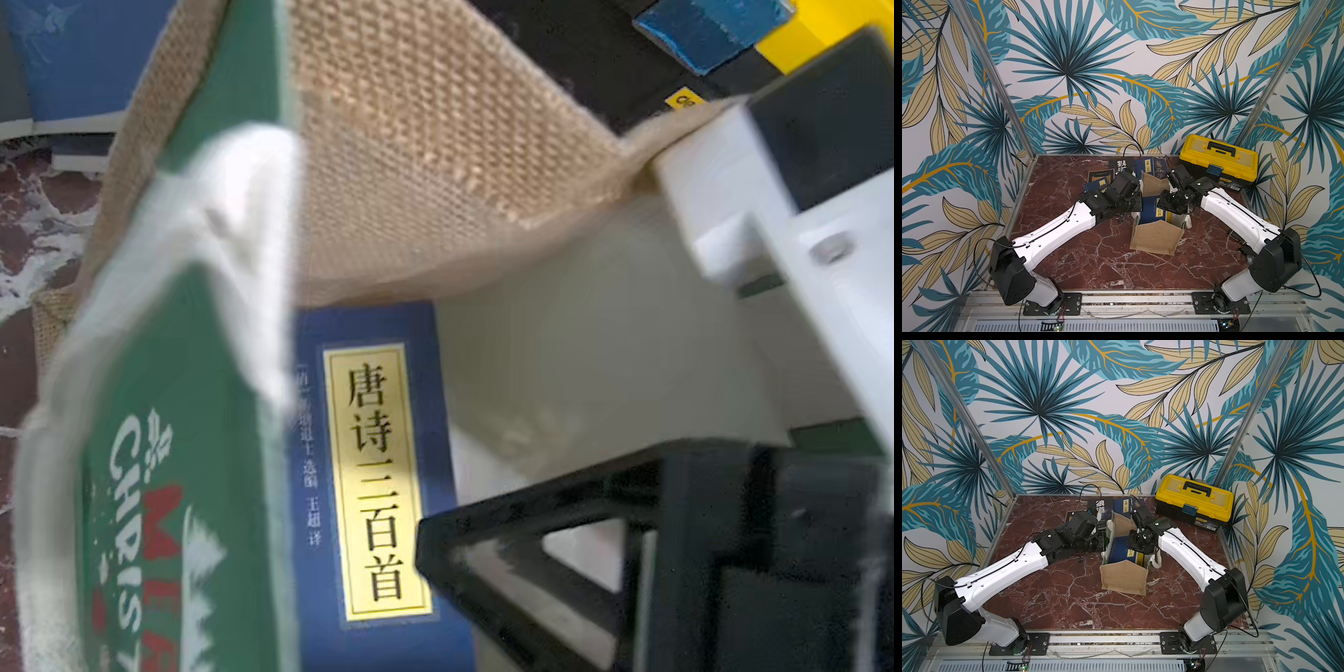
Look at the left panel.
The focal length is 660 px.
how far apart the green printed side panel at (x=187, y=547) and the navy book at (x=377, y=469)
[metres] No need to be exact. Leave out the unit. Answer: 0.14
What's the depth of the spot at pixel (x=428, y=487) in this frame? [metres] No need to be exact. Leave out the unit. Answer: 0.24
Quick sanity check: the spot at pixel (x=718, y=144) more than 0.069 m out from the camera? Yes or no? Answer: Yes
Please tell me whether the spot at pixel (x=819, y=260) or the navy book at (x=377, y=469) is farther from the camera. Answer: navy book at (x=377, y=469)
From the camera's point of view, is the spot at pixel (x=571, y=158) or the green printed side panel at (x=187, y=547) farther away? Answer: spot at pixel (x=571, y=158)
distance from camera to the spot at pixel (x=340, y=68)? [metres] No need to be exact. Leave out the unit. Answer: 0.13
